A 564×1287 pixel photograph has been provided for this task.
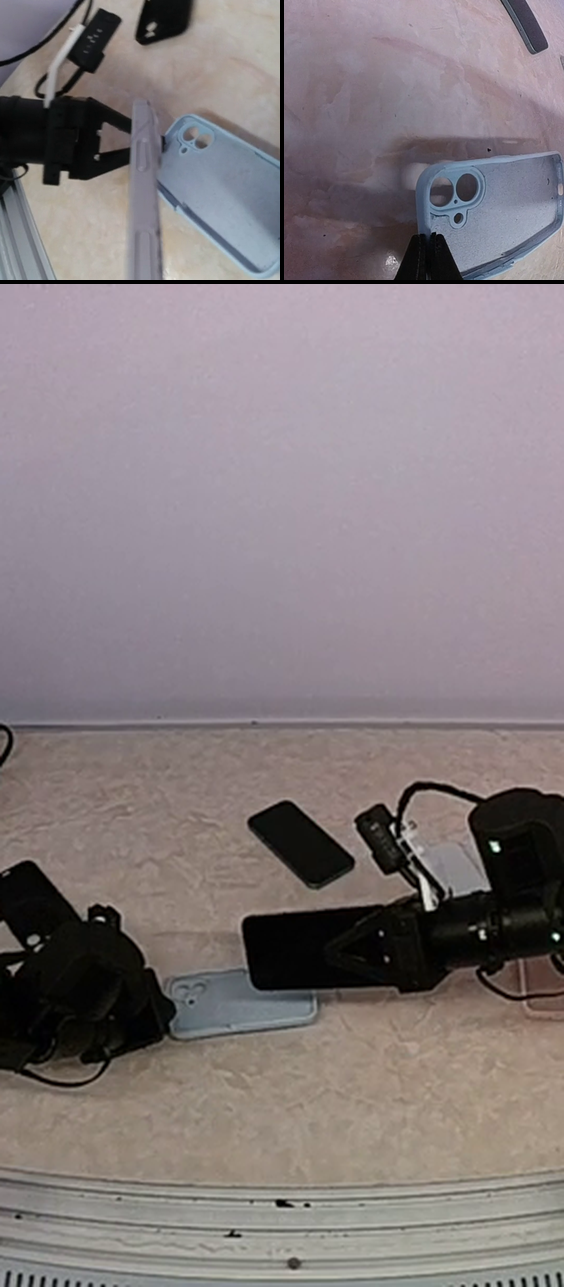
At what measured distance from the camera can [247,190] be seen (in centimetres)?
23.2

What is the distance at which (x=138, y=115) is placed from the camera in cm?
12.2

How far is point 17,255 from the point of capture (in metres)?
0.372

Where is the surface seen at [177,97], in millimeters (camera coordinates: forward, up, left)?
(338, 45, -40)

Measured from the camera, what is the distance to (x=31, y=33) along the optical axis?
25.31 inches

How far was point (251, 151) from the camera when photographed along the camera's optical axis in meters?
0.245

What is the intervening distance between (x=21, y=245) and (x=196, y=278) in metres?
0.237

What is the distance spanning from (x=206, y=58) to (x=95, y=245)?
0.752 ft

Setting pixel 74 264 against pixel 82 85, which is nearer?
pixel 74 264

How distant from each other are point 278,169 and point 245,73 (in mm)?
116

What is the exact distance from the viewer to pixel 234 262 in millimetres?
230

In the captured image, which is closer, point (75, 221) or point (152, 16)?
point (75, 221)

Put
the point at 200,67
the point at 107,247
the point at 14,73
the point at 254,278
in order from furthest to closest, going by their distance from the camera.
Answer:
the point at 14,73 → the point at 200,67 → the point at 107,247 → the point at 254,278

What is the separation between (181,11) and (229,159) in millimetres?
229

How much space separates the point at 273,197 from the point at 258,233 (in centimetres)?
2.8

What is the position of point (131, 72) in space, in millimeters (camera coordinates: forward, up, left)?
(401, 85, 11)

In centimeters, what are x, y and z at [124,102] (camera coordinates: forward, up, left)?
(38.4, 4.6, 1.9)

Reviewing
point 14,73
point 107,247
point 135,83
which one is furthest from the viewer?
point 14,73

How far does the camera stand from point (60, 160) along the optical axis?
232mm

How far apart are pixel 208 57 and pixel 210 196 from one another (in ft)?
0.536

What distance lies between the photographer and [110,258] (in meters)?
0.295

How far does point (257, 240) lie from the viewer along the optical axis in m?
0.210
